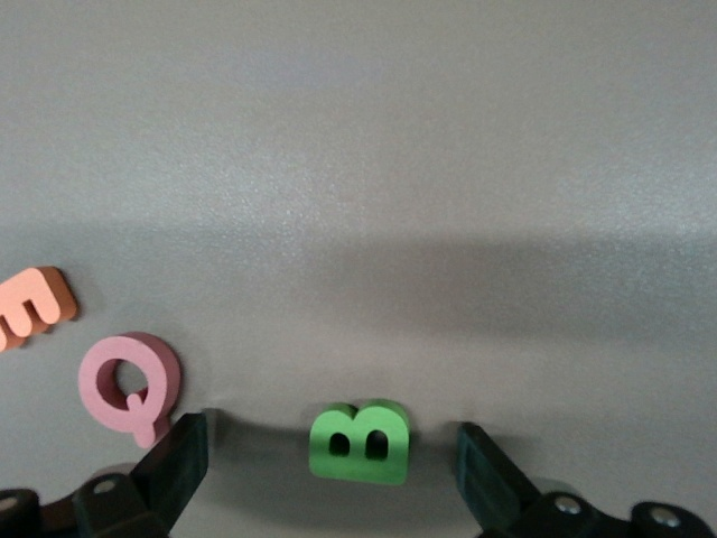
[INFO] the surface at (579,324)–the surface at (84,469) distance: 178mm
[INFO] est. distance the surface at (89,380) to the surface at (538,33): 181mm
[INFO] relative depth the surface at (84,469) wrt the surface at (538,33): 29mm
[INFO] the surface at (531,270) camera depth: 133mm
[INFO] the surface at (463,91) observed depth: 131mm
